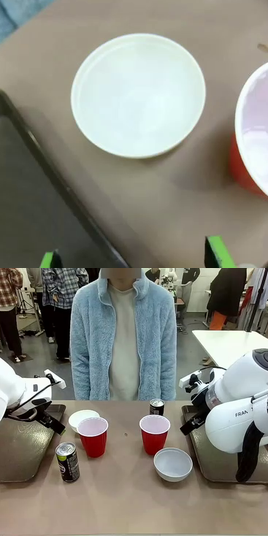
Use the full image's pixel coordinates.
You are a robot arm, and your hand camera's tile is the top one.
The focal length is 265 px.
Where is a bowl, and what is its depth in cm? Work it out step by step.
Pixel: (137, 94)
Endpoints: (80, 66), (196, 124)
Span in the image = sqrt((196 - 80)**2 + (124 - 66)**2) = 130 px
Real span ~ 11.8 cm
Distance = focal length * real span / span in the image = 265 * 11.8 / 130 = 24.1 cm
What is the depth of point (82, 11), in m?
0.29
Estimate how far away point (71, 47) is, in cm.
28.5
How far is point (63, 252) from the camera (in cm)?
22.1
